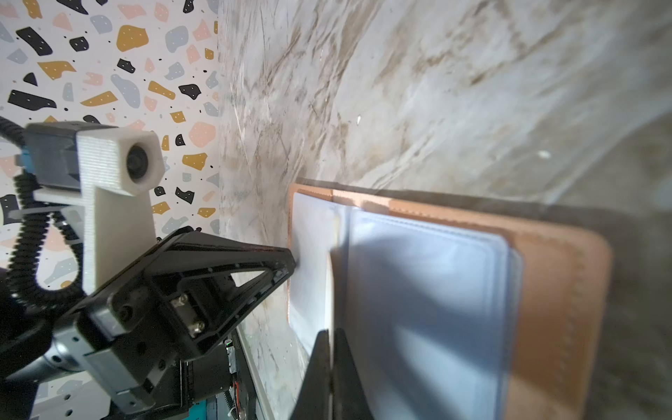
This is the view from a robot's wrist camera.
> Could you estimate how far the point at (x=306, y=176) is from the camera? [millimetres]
167 mm
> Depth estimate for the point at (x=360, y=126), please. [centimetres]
11.6 cm
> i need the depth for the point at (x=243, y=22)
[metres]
0.316 m
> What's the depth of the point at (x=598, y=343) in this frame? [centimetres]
5.1 cm
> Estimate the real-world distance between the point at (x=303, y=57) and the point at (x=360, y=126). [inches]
3.4 in
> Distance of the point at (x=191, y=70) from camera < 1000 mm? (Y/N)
Y
